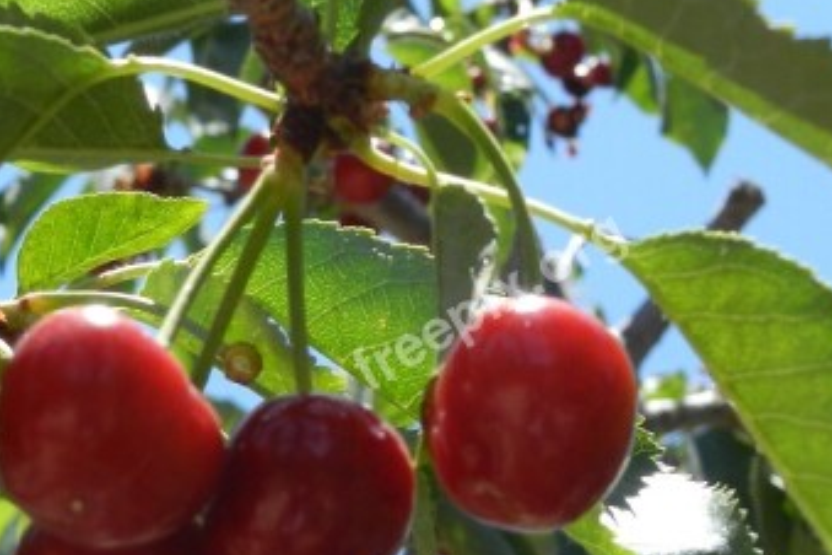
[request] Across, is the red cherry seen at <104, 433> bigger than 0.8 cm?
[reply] yep
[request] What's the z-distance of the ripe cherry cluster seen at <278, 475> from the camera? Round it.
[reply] I'd estimate 25 cm.
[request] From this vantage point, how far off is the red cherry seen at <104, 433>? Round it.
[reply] Roughly 24 cm from the viewpoint.
